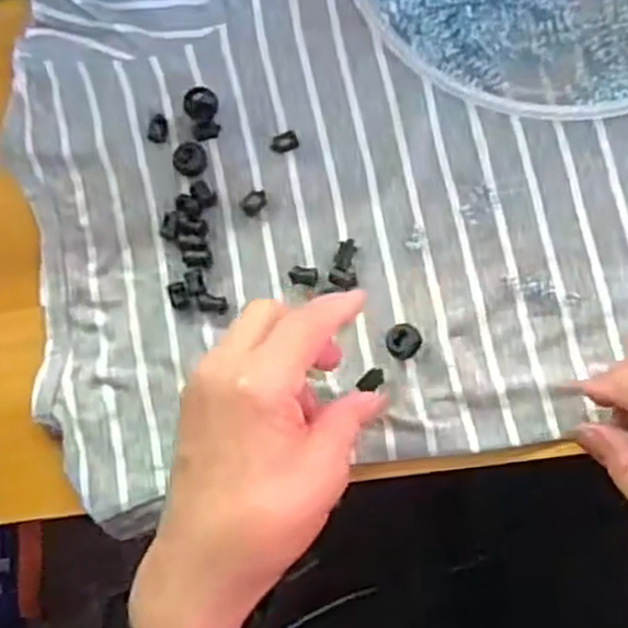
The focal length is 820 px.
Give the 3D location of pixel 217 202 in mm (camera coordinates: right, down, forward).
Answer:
(-49, -58, 445)

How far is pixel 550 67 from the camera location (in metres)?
0.410

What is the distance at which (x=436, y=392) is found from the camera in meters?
0.405

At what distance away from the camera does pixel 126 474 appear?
434 millimetres

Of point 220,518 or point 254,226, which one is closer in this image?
point 220,518

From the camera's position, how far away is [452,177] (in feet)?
1.381

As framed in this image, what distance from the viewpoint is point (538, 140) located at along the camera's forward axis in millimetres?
414

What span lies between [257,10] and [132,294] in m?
0.166

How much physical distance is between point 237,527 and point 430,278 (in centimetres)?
16.5

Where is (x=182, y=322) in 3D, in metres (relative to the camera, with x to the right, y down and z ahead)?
(-0.067, 0.005, 0.439)

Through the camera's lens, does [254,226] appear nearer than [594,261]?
No

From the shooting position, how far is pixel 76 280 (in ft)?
1.502

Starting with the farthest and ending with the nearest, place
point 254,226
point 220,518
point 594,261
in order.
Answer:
point 254,226 → point 594,261 → point 220,518

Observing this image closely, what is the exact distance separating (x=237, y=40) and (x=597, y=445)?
284 millimetres

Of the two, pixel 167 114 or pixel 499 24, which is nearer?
pixel 499 24

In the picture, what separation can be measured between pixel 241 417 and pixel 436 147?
0.613 ft

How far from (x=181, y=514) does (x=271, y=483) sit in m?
0.037

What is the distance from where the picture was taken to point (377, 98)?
0.436 meters

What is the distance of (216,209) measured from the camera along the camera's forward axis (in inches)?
17.51

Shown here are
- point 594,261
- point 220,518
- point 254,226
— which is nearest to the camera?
point 220,518

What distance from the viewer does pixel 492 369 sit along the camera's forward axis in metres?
0.402

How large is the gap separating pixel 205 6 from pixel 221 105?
5.6 cm

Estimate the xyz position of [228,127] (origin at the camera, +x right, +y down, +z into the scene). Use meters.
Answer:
(-0.044, -0.099, 0.451)
